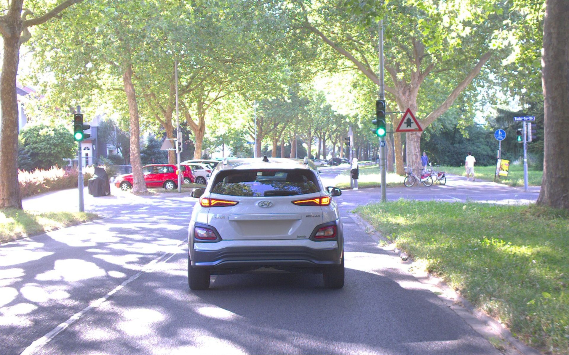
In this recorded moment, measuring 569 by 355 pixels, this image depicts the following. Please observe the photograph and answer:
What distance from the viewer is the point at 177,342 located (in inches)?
340

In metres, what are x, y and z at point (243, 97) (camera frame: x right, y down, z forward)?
(-2.72, -5.29, 70.34)

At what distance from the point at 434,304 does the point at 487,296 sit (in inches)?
23.9

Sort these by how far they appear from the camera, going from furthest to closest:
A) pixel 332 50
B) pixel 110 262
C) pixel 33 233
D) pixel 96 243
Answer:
pixel 332 50, pixel 33 233, pixel 96 243, pixel 110 262

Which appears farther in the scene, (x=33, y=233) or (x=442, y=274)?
(x=33, y=233)

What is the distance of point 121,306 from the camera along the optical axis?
433 inches

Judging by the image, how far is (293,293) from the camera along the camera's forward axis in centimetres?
1168

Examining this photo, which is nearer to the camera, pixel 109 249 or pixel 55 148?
pixel 109 249

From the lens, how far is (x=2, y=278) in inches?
543

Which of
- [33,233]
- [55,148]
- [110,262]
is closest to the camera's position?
[110,262]

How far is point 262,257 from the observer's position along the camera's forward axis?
36.0 ft

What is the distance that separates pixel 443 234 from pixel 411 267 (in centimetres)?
370

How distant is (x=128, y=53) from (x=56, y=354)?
130ft

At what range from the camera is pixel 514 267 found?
12.3 metres

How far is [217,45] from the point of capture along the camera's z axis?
5891 centimetres

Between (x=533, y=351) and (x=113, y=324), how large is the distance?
3.98m

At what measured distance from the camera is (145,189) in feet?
175

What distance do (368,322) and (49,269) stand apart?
7034 millimetres

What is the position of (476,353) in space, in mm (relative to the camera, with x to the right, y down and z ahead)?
(1536, 1412, 8027)

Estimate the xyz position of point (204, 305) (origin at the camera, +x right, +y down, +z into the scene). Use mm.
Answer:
(-831, 1395, 10788)

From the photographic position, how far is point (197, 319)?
32.5 feet

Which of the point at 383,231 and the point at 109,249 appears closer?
the point at 109,249

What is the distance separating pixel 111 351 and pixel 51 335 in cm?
113
